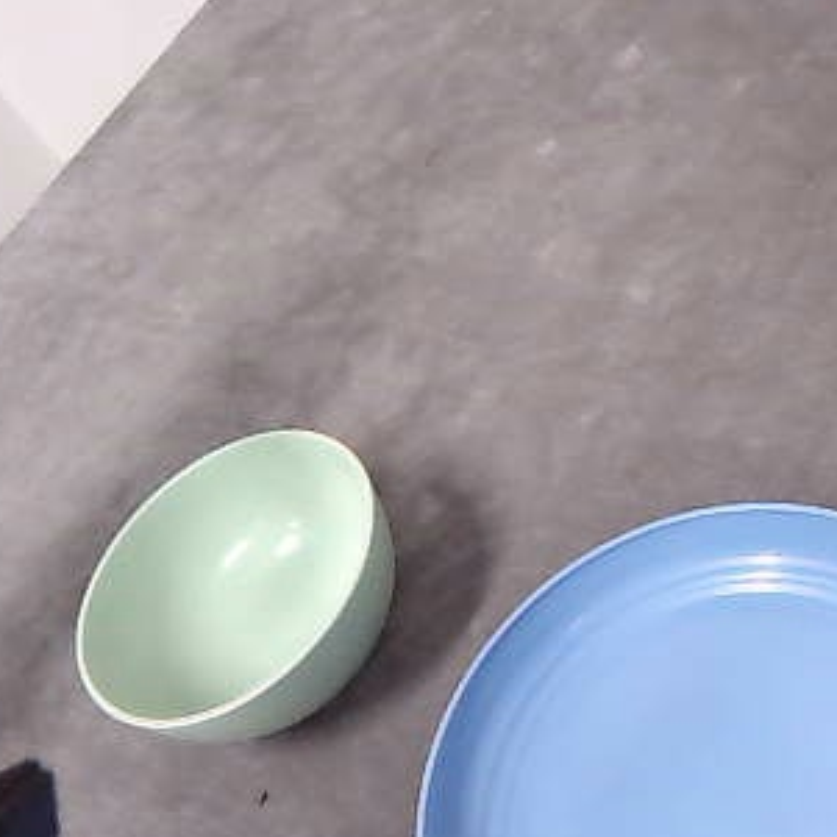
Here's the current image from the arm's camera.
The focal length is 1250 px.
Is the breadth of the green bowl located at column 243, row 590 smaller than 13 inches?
Yep.

